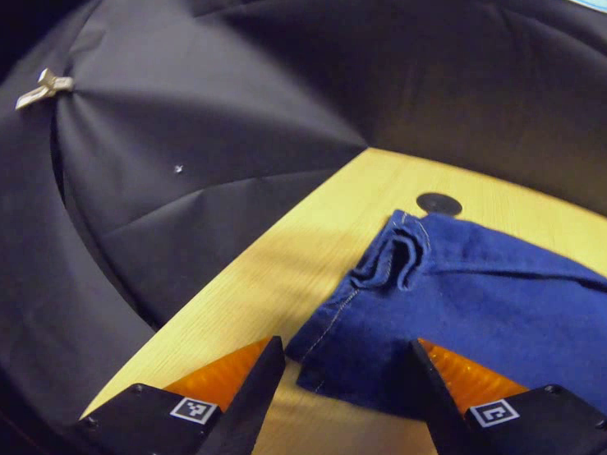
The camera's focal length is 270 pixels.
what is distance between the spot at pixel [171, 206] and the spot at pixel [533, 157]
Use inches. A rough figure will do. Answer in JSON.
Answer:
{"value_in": 23}
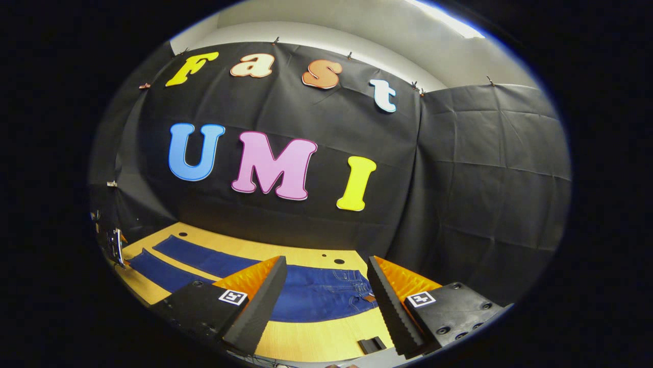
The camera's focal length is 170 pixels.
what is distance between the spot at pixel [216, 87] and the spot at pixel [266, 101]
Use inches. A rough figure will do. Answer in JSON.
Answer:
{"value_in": 12}
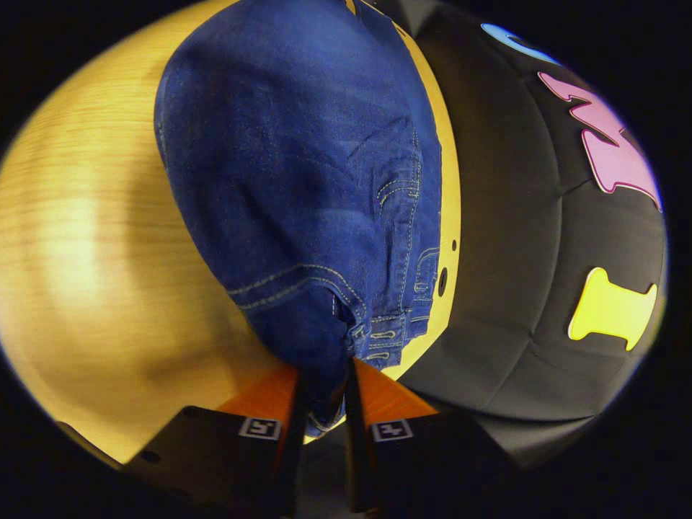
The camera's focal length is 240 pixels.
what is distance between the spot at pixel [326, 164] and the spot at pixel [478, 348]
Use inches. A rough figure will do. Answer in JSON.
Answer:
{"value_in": 20}
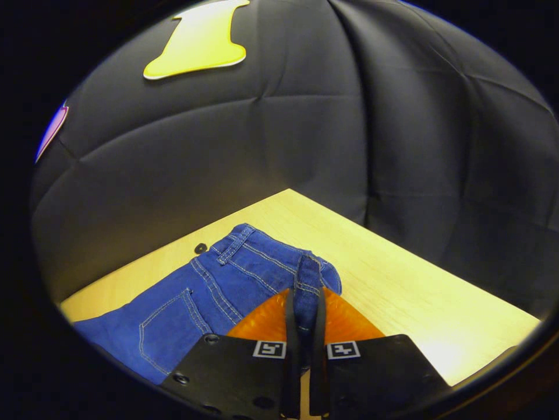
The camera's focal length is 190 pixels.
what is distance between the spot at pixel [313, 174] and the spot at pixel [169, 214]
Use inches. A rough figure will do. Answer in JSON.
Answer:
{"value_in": 13}
